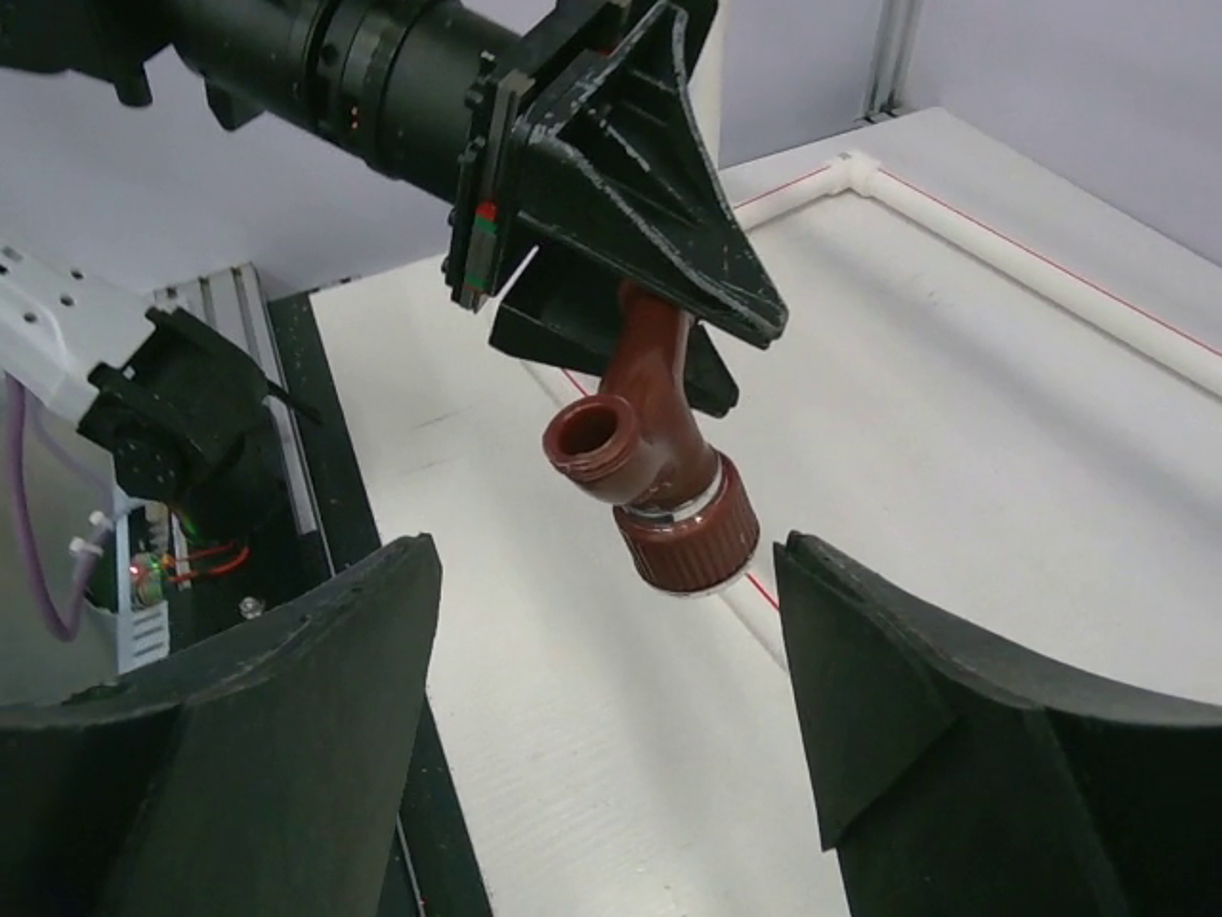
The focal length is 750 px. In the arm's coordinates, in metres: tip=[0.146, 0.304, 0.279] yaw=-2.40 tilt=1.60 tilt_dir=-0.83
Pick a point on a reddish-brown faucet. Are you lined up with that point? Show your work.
Reddish-brown faucet: at (631, 444)
Spot straight below the gripper: (639, 873)
Offset right in the picture: about 0.006 m
Offset up in the picture: about 0.019 m
Picture right, in the arm's axes = (cos(yaw), sin(yaw)) = (cos(-2.40), sin(-2.40)) = (-0.737, -0.675)
Picture up, in the arm's axes = (-sin(yaw), cos(yaw)) = (0.675, -0.737)
Move = offset right * picture right + offset up * picture up = 0.006 * (-0.737, -0.675) + 0.019 * (0.675, -0.737) = (0.008, -0.018) m
Target = tip + move = (0.146, 0.304) + (0.008, -0.018) = (0.154, 0.286) m
Length of the move = sqrt(0.008^2 + (-0.018)^2) = 0.01970 m
Lined up (within 0.02 m)? 0.01970 < 0.02, so yes
